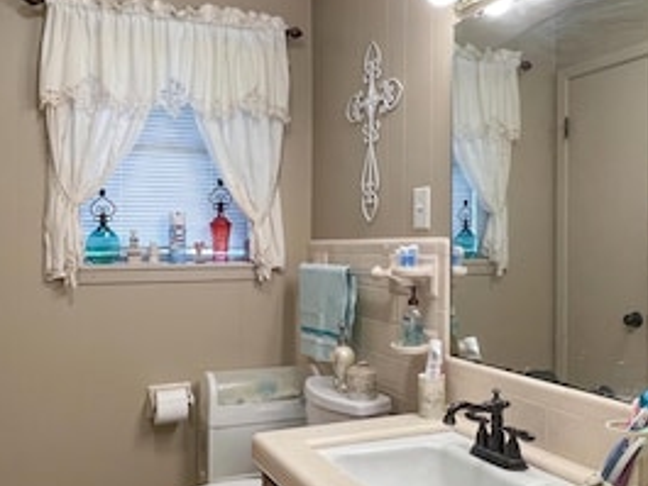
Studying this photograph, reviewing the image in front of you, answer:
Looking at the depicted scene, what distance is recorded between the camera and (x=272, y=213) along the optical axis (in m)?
2.80

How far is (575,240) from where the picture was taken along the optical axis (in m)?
1.54

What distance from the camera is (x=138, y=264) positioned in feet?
8.62

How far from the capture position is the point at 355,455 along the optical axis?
148 centimetres

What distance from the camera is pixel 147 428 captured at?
2609 millimetres

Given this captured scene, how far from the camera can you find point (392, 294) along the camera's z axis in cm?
218

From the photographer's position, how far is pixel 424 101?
2.12 m

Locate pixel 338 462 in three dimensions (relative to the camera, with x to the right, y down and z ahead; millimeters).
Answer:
(34, 488, 1440)

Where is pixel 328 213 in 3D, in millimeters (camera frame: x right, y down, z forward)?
(23, -101, 2733)

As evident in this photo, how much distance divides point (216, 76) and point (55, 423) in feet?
4.78

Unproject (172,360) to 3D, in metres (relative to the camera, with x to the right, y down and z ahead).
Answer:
(-0.60, 0.48, 2.66)

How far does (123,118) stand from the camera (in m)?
2.60

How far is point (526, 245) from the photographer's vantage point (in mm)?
1689

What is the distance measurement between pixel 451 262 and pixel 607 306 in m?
0.55

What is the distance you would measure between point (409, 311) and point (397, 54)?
857 mm

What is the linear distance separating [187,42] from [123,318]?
3.56 ft

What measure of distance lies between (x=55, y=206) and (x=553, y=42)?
1769 millimetres

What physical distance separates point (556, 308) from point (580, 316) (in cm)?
8
